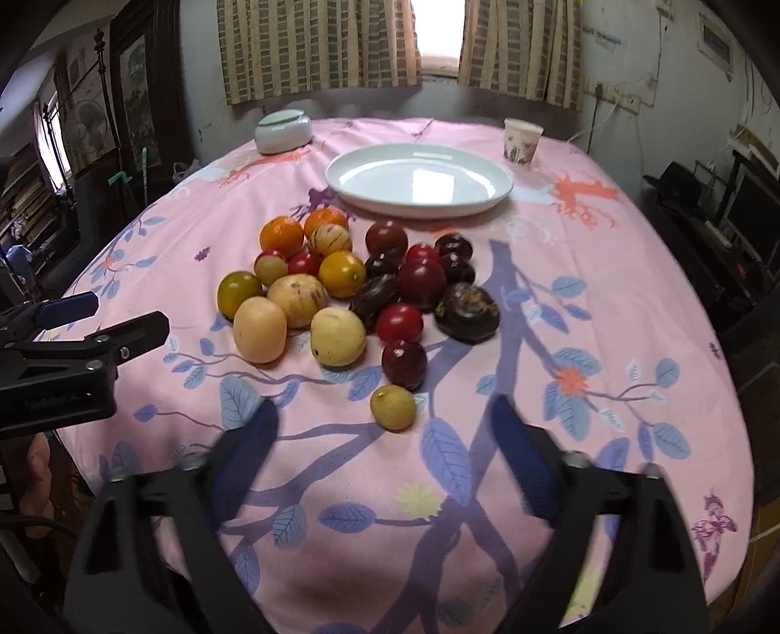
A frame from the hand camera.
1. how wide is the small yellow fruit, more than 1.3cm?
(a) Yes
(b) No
a
